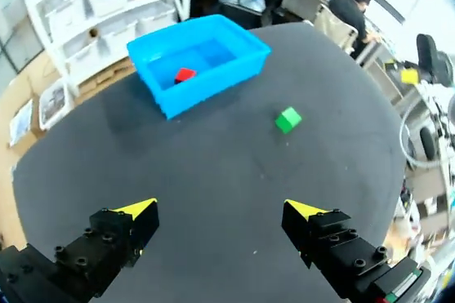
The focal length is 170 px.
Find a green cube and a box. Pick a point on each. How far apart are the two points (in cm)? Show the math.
Green cube: at (287, 121), depth ~ 27.8 cm
Box: at (198, 86), depth ~ 25.5 cm
Gap across the image ~ 15.6 cm
Depth gap = 27.8 - 25.5 = 2.3 cm
Total distance = sqrt(gap across the image**2 + depth gap**2) = sqrt(15.6**2 + 2.3**2) = 15.8 cm
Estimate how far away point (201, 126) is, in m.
0.28
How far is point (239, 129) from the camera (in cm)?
28.6
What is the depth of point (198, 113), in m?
0.29
